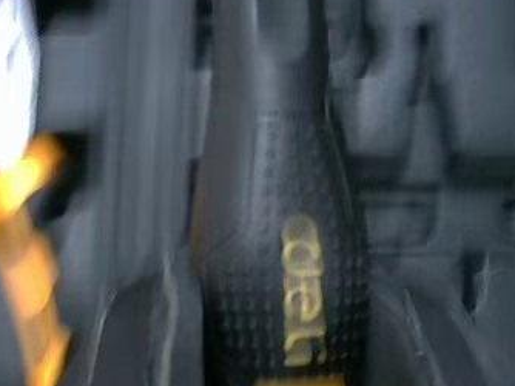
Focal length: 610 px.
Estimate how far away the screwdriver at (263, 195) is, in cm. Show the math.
Physical size ≈ 2.1 cm
Endpoints: (194, 203), (347, 187)
Apparent size = √((347 - 194)² + (203 - 187)²) = 154 px
Depth = focal length · physical size / apparent size = 610 · 2.1 / 154 = 8.3 cm
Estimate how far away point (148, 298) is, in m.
0.076
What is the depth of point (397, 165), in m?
0.162
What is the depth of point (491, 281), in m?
0.158
